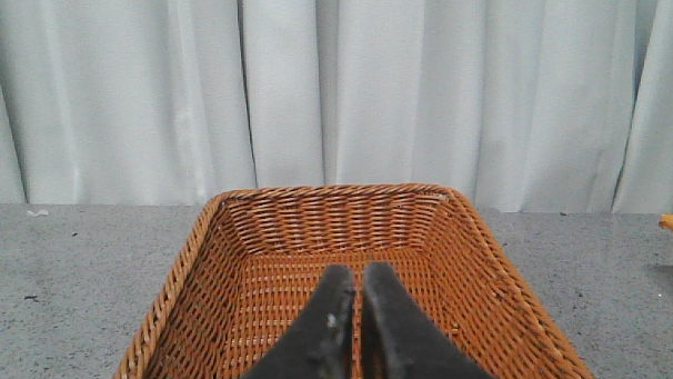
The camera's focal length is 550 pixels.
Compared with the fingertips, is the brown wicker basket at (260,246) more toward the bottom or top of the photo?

Top

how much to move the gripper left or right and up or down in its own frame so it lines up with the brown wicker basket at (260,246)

Left by 9 cm / down by 18 cm

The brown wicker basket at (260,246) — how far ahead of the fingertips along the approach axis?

37 cm

